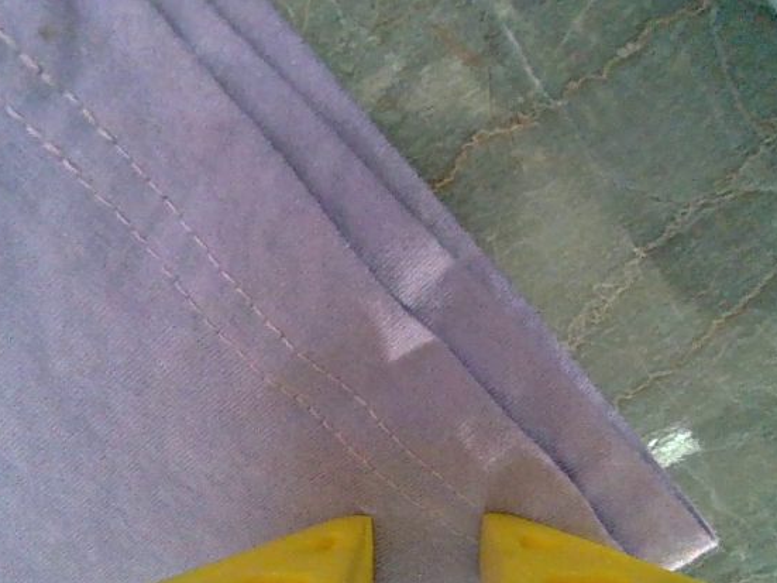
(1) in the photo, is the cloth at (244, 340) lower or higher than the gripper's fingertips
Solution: Higher.
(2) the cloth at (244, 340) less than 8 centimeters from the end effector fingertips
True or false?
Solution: True.
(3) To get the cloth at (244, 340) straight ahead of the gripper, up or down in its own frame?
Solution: Up.
